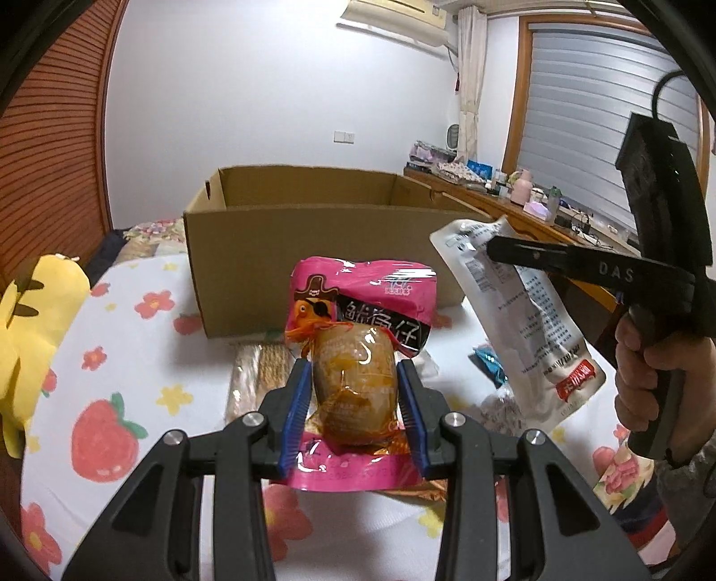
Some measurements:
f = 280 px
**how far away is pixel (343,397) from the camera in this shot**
0.09 meters

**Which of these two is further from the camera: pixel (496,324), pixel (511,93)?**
pixel (511,93)

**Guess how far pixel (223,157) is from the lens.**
1.62 meters

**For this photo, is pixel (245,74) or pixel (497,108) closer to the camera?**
pixel (245,74)

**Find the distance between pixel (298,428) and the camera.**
0.08 meters

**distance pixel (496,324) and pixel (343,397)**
0.12 meters

